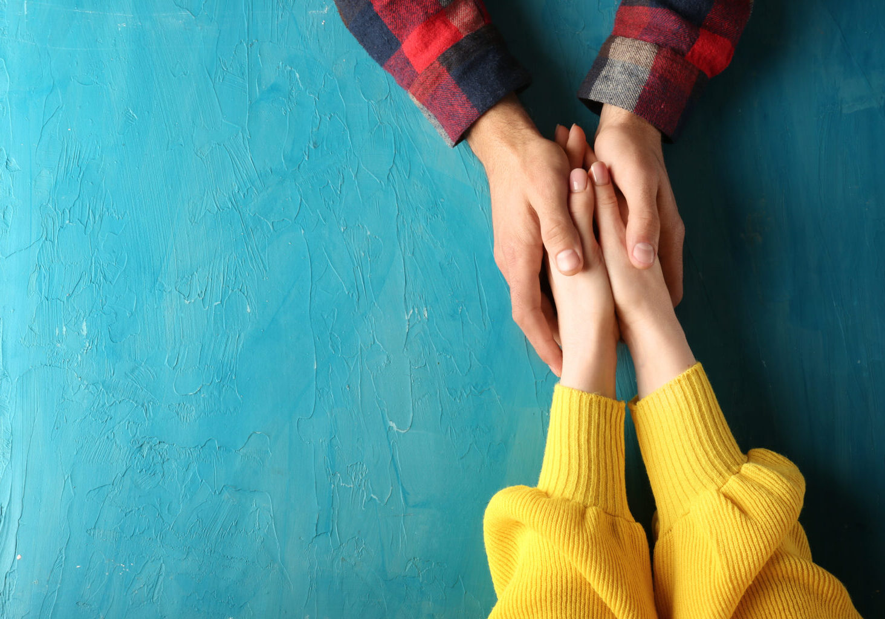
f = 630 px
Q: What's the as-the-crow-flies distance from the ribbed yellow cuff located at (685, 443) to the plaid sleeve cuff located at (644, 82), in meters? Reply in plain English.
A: Going straight from the ribbed yellow cuff located at (685, 443) to the plaid sleeve cuff located at (644, 82) covers 0.274 m.
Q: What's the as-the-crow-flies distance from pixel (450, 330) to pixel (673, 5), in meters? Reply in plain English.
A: Going straight from pixel (450, 330) to pixel (673, 5) covers 0.308 m.
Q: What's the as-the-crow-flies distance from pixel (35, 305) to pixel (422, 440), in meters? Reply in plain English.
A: Going straight from pixel (35, 305) to pixel (422, 440) covers 0.334 m.
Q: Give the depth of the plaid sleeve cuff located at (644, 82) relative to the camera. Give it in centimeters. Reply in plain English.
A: Measured from the camera, the plaid sleeve cuff located at (644, 82) is 48.8 cm away.
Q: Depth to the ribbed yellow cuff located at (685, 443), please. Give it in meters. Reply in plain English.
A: Relative to the camera, the ribbed yellow cuff located at (685, 443) sits at a depth of 0.437 m.
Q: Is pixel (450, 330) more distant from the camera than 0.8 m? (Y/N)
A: N.
